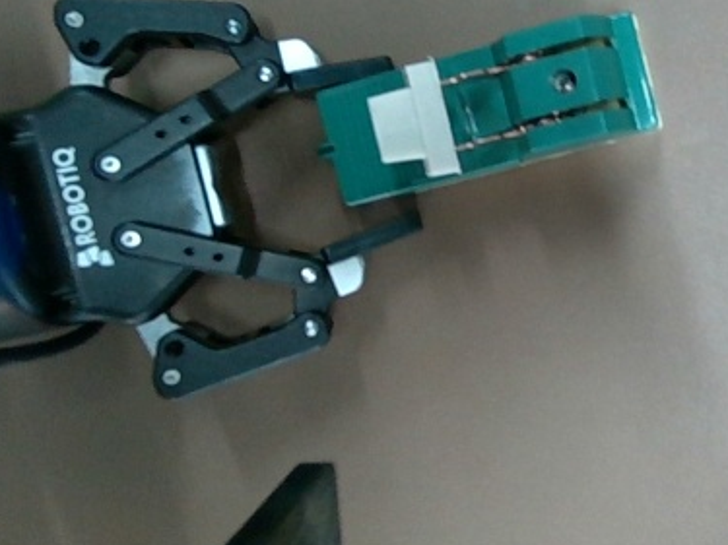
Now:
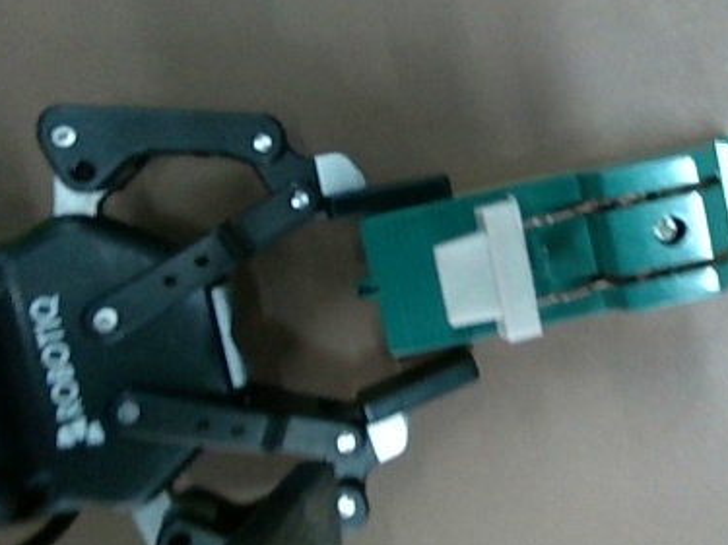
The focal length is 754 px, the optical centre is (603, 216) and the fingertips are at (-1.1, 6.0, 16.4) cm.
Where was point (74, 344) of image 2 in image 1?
[87, 185]
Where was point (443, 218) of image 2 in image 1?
[383, 86]
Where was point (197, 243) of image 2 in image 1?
[181, 106]
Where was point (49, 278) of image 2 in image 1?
[66, 132]
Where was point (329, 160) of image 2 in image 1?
[290, 44]
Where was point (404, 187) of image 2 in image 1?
[354, 65]
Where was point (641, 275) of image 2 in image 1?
[540, 119]
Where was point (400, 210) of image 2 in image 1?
[350, 83]
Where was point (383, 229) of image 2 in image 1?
[335, 98]
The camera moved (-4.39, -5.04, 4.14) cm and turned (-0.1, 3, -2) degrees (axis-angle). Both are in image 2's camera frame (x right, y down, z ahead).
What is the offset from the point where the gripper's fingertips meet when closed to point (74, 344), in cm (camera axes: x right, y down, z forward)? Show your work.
In image 1: (87, 185)
Lens distortion: small
Without the rotation = (87, 185) rotated by (0.1, -3, 2) degrees = (28, 163)
Parallax in y = 163 - 344 = -181 px
Pixels from centre = 163 - 216 = -53 px
Depth = (focal length × move down - pixels from centre × move ahead) / parallax = (754 × (-5.04) - (-53) × 4.14) / (-181) = (-3800.16 - (-219.42)) / (-181) = -3580.74 / (-181) = 19.8 cm
Right of the camera ≈ -14.1 cm
Down from the camera ≈ 3.4 cm
From the fingertips = (right, down, depth) - fingertips = (-14.1, 3.4, 19.8) - (-1.1, 6.0, 16.4) = (-13.0, -2.6, 3.4) cm
Is that point where the fingertips would close? no
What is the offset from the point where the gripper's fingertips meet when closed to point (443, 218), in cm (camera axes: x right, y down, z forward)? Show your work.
In image 1: (383, 86)
Lens distortion: small
Without the rotation = (383, 86) rotated by (0.1, -3, 2) degrees = (344, 74)
Parallax in y = 74 - 218 = -144 px
Pixels from centre = 74 - 216 = -142 px
Depth = (focal length × move down - pixels from centre × move ahead) / parallax = (754 × (-5.04) - (-142) × 4.14) / (-144) = (-3800.16 - (-587.88)) / (-144) = -3212.28 / (-144) = 22.3 cm
Right of the camera = (x - centre x) × depth / focal length = (443 - 603) × 22.3 / 754 = -4.7 cm
Down from the camera = (y - centre y) × depth / focal length = (218 - 216) × 22.3 / 754 = 0.1 cm
From the fingertips = (right, down, depth) - fingertips = (-4.7, 0.1, 22.3) - (-1.1, 6.0, 16.4) = (-3.6, -5.9, 5.9) cm
Is that point where the fingertips would close? no
